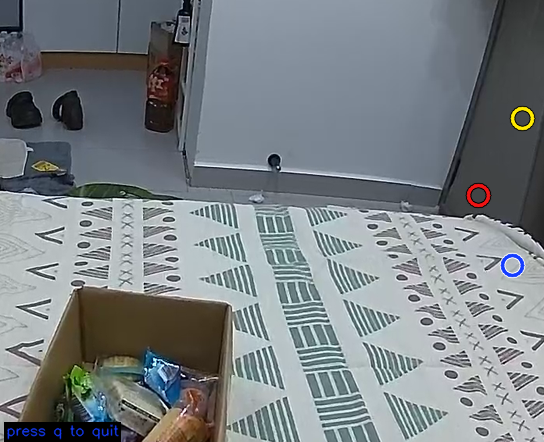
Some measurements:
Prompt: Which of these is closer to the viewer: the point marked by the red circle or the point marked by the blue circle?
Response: The point marked by the blue circle.

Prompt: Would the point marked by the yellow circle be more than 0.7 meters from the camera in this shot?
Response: Yes.

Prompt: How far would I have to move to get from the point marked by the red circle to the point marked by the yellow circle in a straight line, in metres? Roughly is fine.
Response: 0.3 meters.

